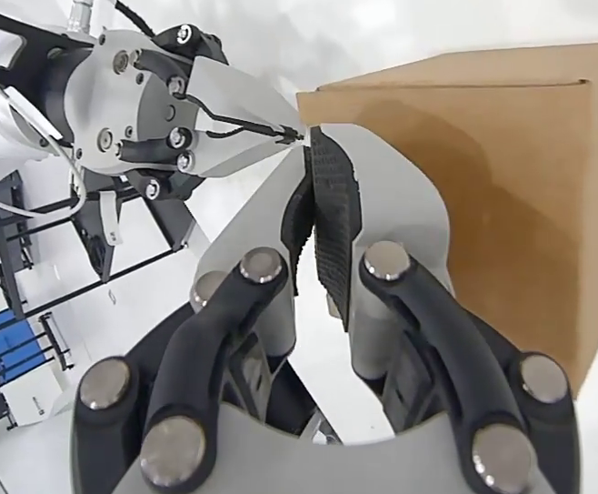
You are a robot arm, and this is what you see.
Give me the range from the camera to the point at (x=189, y=38).
A: 19.5 centimetres B: 59.2 centimetres C: 33.9 centimetres
A

How far back from the lens is the point at (x=433, y=319)?
A: 16.8 centimetres B: 25.2 centimetres C: 7.5 centimetres D: 11.2 centimetres
C

Give me the depth of the point at (x=280, y=219).
A: 16.3 centimetres B: 25.7 centimetres C: 10.4 centimetres
C

